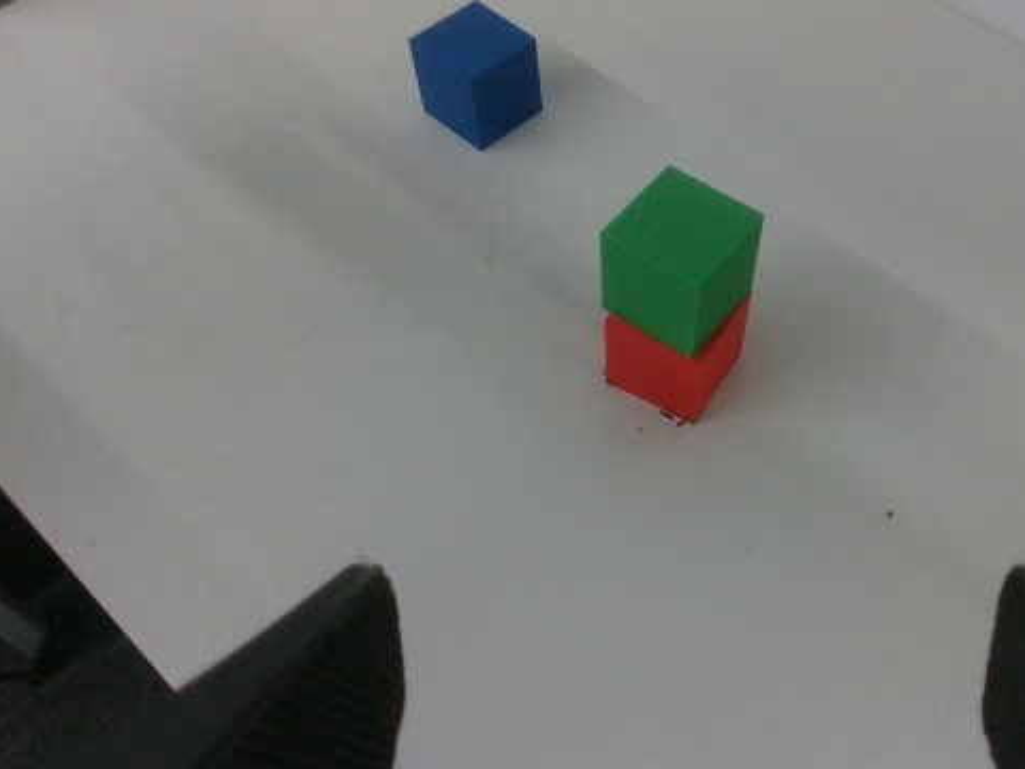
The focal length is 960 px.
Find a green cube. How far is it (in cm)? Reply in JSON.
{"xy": [682, 238], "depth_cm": 39.3}
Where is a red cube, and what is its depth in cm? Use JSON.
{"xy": [673, 381], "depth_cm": 44.6}
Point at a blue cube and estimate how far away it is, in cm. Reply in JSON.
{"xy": [475, 52], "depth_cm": 52.2}
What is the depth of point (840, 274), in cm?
51.8
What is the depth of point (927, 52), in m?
0.613
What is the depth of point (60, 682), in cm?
116.4
